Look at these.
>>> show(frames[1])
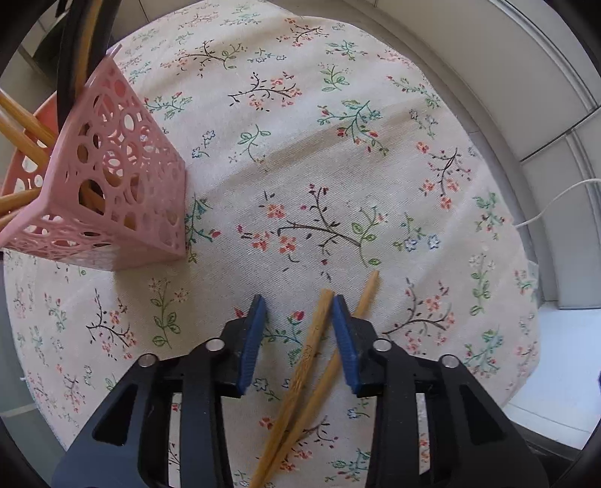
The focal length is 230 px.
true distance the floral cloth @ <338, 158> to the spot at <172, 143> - 12.0 centimeters
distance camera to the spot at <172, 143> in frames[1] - 13.9 centimeters
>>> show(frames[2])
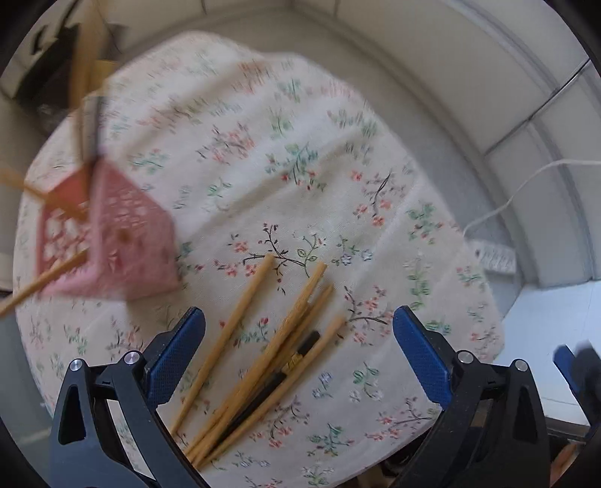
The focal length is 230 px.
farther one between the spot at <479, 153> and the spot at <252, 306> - The spot at <479, 153>
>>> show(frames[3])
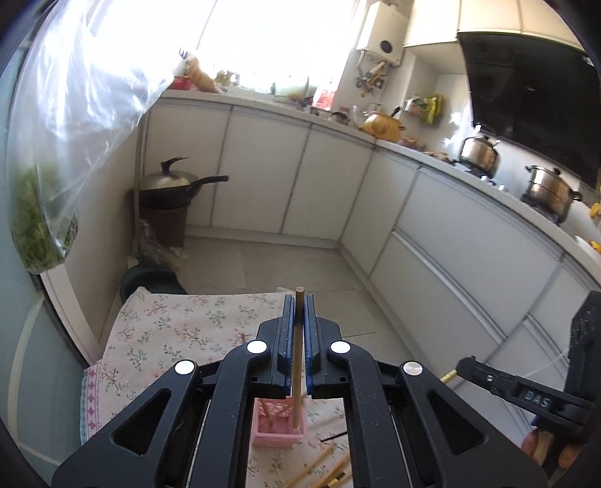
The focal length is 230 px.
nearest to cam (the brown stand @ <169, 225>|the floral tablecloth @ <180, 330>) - The floral tablecloth
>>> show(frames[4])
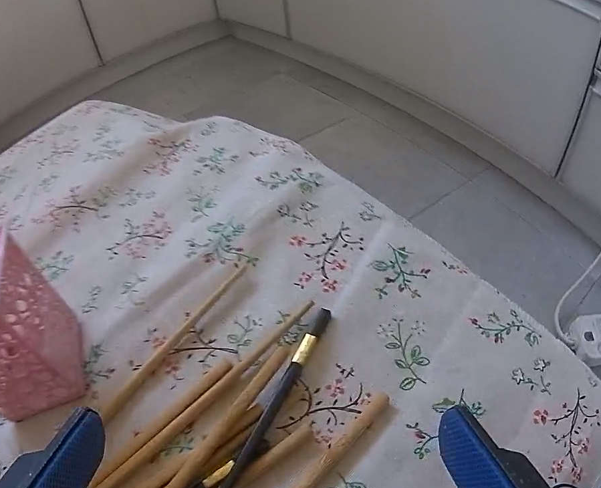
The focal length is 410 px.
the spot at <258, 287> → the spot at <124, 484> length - 15.2 centimeters
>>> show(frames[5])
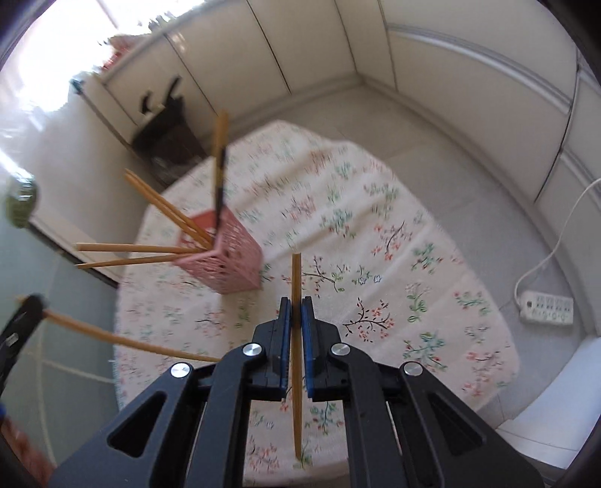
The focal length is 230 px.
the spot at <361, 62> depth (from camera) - 87.9 centimeters
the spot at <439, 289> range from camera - 22.5 centimeters
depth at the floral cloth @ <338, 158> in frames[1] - 13.8 centimeters
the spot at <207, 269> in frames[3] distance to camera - 103.9 centimeters
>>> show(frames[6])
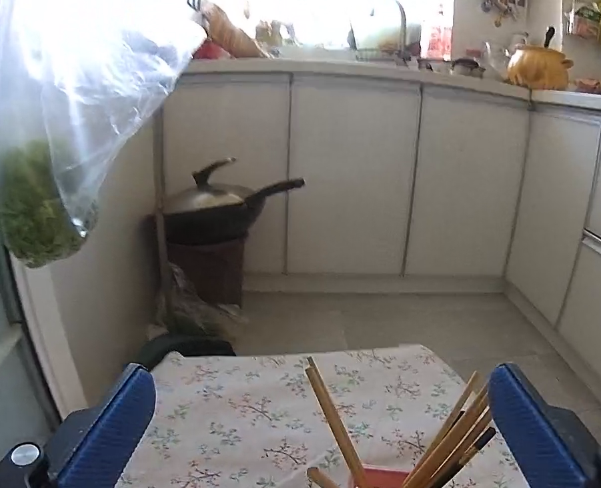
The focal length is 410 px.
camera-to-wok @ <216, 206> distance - 97.2 centimeters
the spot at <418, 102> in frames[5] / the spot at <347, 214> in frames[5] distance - 77.2 centimeters
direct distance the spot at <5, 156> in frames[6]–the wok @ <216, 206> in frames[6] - 70.1 centimeters
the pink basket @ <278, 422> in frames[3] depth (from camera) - 29.0 centimeters
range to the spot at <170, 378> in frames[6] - 60.0 centimeters
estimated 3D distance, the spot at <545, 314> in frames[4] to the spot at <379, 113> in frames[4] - 55.2 centimeters
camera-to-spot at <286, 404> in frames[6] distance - 54.9 centimeters
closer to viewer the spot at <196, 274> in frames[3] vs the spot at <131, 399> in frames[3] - The spot at <131, 399> in frames[3]
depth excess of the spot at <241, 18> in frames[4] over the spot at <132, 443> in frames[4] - 91.1 centimeters
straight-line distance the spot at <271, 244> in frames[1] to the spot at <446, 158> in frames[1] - 14.6 centimeters
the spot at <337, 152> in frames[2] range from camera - 19.8 centimeters
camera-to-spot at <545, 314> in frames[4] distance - 53.0 centimeters
